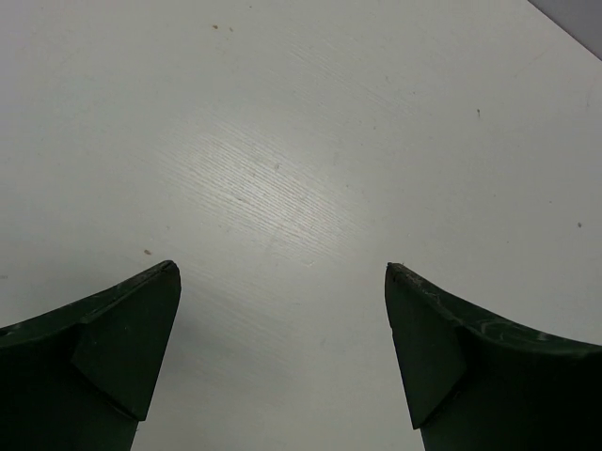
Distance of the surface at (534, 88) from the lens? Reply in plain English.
46.2 centimetres from the camera.

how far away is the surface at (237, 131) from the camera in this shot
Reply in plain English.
37.2 centimetres or so.

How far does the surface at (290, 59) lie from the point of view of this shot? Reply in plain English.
Looks like 38.6 centimetres.

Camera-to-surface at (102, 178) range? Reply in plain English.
That's 34.1 centimetres.

